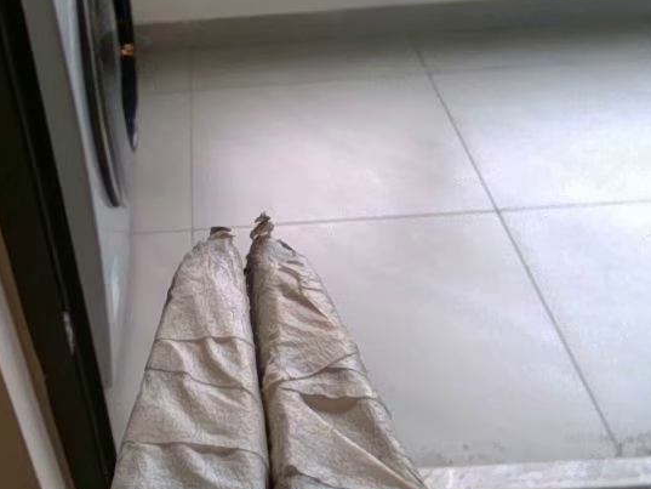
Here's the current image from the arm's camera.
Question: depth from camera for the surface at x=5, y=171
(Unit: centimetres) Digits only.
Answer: 45.7

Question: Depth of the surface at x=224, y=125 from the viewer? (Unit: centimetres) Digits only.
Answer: 215.8

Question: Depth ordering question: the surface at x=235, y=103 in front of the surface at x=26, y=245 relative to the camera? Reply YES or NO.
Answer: NO.

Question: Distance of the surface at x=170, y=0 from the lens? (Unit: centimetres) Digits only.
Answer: 233.8

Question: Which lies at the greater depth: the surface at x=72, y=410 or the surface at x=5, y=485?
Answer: surface at x=72, y=410

